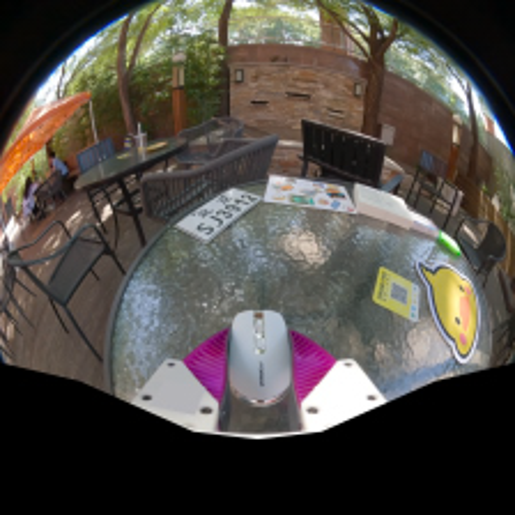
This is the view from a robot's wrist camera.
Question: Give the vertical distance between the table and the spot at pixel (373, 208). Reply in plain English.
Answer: Relative to the table, the height of the spot at pixel (373, 208) is 2.4 cm.

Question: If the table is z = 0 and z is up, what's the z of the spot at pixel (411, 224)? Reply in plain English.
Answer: The spot at pixel (411, 224) is 1.8 cm above the table.

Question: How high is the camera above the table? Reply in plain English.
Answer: The camera is 20.8 cm above the table.

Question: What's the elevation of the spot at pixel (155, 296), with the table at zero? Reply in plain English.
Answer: Measured up from the table, the spot at pixel (155, 296) is at 0.0 cm.

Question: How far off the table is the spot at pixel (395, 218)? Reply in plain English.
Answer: Relative to the table, the height of the spot at pixel (395, 218) is 1.8 cm.

